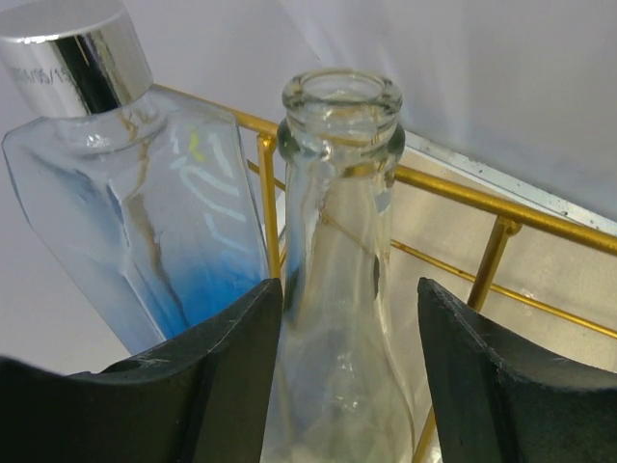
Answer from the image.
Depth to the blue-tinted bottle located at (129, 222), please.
0.133 m
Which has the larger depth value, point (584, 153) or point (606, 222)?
point (606, 222)
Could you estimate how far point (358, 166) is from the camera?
0.108 m
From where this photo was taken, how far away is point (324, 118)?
0.103 m
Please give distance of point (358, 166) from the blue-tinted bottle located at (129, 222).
0.072 m
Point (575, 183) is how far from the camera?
0.277 m
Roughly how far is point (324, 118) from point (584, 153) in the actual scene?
0.220 m
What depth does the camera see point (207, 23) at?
0.270 m
